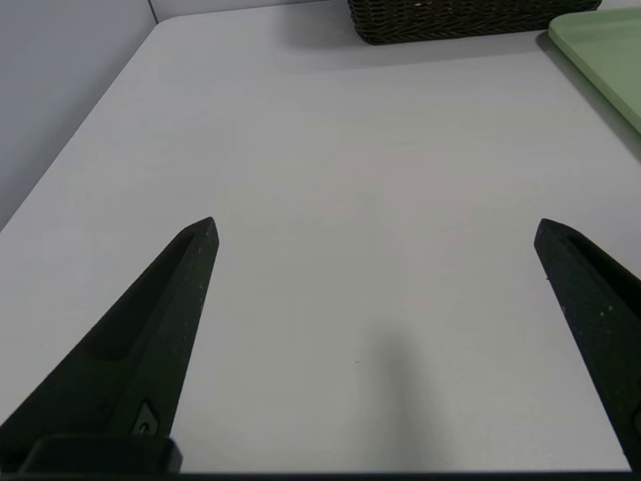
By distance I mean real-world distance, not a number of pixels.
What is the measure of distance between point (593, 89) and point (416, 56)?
0.508ft

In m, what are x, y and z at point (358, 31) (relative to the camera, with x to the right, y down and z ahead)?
(0.038, -0.210, 0.431)

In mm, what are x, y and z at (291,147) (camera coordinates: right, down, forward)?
(-21, -68, 317)

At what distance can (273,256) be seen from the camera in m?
0.242

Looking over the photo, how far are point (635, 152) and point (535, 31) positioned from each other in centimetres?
20.9

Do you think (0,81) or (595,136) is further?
(0,81)

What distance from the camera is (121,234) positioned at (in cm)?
27.2

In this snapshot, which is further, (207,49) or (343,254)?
(207,49)

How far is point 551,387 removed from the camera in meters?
0.170

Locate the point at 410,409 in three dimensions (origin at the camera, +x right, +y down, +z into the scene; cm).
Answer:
(3.7, 6.9, 17.2)

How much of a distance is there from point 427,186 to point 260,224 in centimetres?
10.6

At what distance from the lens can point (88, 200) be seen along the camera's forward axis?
30.1 centimetres

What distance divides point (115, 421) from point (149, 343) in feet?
0.050

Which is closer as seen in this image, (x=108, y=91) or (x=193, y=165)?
(x=193, y=165)

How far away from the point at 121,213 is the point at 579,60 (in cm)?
36.9

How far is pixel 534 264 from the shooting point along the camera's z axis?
0.216 metres

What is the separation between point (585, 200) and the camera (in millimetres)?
243

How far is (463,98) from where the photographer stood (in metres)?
0.340

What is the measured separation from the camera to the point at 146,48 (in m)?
0.498

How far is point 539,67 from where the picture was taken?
0.361 metres

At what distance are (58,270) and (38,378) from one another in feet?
0.237

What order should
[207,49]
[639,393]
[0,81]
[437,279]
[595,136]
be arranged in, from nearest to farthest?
[639,393], [437,279], [595,136], [0,81], [207,49]

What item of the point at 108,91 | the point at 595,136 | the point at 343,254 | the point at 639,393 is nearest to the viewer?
the point at 639,393
